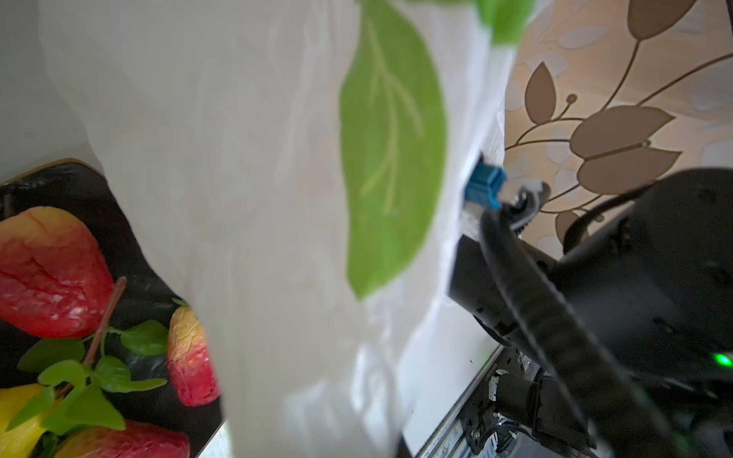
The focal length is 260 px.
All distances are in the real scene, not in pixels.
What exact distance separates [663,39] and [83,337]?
0.771 metres

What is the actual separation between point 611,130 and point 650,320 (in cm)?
56.8

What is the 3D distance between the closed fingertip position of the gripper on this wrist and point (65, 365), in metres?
0.186

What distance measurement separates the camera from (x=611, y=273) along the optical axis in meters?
0.093

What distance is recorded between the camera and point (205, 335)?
0.171 metres

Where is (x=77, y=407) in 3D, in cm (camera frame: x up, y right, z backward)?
(-9.3, -16.0, -14.2)

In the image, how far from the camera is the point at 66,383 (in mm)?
152

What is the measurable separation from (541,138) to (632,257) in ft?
1.930

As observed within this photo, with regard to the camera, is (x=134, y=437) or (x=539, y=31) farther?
(x=539, y=31)

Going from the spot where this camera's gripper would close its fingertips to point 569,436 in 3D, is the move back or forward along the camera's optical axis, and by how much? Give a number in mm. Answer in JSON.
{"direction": "back", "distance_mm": 33}

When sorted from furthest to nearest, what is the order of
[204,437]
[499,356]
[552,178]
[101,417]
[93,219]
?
[552,178] > [499,356] > [93,219] > [101,417] > [204,437]

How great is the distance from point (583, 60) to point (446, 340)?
540mm

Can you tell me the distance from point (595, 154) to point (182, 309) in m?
0.688

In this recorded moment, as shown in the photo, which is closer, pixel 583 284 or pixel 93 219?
pixel 583 284

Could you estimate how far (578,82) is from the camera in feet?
1.606

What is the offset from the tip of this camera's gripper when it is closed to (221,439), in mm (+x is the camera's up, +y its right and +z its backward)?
(-101, -111, -103)

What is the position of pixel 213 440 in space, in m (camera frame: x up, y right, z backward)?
(-0.063, -0.048, -0.081)

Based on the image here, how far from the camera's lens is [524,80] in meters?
0.552

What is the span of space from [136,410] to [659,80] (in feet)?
2.510

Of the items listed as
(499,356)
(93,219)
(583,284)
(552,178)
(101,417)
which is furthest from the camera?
(552,178)

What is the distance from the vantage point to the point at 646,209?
8.8cm

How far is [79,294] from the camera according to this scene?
0.499 ft

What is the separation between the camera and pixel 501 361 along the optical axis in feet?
1.536

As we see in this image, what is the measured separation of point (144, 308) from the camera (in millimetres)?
189

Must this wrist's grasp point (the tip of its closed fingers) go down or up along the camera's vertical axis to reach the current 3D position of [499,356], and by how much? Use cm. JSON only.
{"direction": "down", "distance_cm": 17.0}

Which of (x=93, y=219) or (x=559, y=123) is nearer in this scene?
(x=93, y=219)

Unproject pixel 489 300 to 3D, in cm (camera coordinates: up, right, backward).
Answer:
(-3.9, 7.0, -14.6)
